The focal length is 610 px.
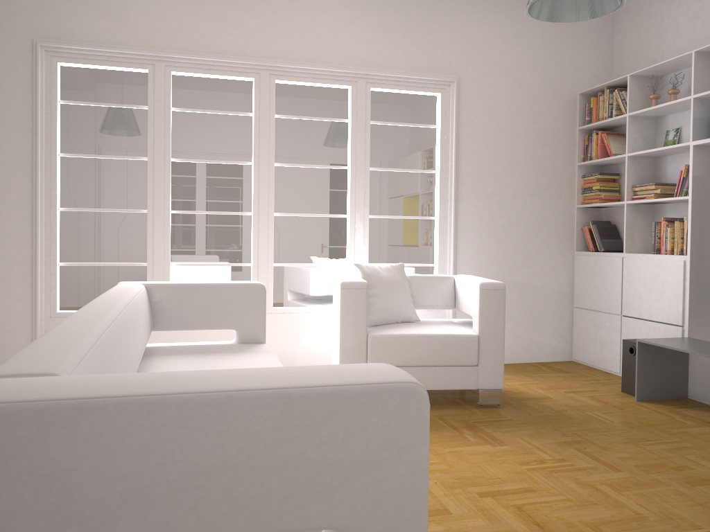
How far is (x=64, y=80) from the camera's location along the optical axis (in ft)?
15.0

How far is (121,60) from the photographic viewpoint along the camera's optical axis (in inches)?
182

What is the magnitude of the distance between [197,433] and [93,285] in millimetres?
4026

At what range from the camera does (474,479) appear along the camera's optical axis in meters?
2.85

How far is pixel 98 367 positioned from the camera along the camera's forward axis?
4.74 ft

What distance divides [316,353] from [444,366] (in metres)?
1.39

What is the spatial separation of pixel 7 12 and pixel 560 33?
4.53m

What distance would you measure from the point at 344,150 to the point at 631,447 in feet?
10.1

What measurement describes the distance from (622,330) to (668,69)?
2106mm

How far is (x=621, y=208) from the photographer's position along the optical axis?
5496mm

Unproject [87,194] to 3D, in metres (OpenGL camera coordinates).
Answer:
(-2.01, 0.44, -4.63)

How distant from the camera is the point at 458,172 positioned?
5.37m

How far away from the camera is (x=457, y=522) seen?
2406 mm

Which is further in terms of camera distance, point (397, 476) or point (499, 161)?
point (499, 161)

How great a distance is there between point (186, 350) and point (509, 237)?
3335mm

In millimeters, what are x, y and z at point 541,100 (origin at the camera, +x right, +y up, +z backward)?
(1691, 1380, -5564)

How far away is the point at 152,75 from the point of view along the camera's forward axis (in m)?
4.68

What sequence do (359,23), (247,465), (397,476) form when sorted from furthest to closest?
(359,23)
(397,476)
(247,465)

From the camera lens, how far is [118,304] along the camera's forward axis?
7.31 feet

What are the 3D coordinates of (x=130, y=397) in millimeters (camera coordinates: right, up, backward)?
(-363, -233, -992)

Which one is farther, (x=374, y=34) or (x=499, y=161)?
(x=499, y=161)

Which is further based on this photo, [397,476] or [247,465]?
[397,476]

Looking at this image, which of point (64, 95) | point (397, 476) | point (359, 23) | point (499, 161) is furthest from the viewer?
point (499, 161)
